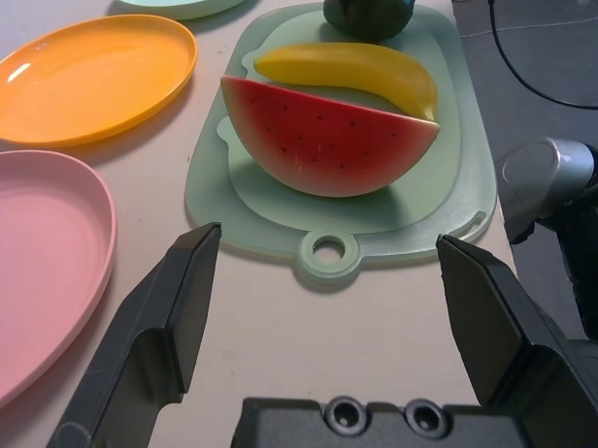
> Which object, pixel [499, 440] or pixel [499, 97], has more distance to the camera?
pixel [499, 97]
> closest to cam between pixel [214, 431] and pixel [74, 80]?
pixel [214, 431]
> farther from camera: pixel [319, 203] or pixel [439, 16]?
pixel [439, 16]
> Estimate depth: pixel [540, 83]. Give it in m.
1.462
> Distance between pixel [319, 203] and pixel [439, 16] please
Give it in m.
0.275
> how far pixel [214, 431] from pixel [499, 440]
Give it in m.
0.155
